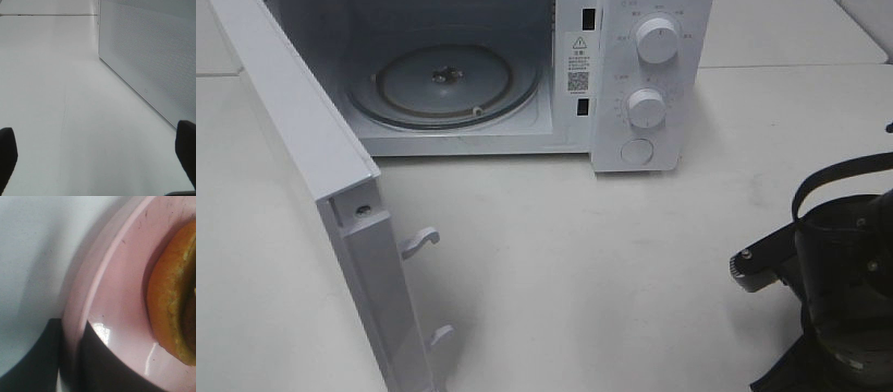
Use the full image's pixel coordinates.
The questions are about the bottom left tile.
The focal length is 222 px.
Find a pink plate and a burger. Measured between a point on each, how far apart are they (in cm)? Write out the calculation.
Pink plate: pixel (120, 307), depth ≈ 13.7 cm
Burger: pixel (173, 294), depth ≈ 13.2 cm
Difference across the image ≈ 3.1 cm
Depth difference = 13.7 - 13.2 = 0.5 cm
Distance = √(difference across the image² + depth difference²) = √(3.1² + 0.5²) = 3.1 cm
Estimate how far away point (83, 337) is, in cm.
9.4
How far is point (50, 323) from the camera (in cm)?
10.7
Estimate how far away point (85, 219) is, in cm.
12.7
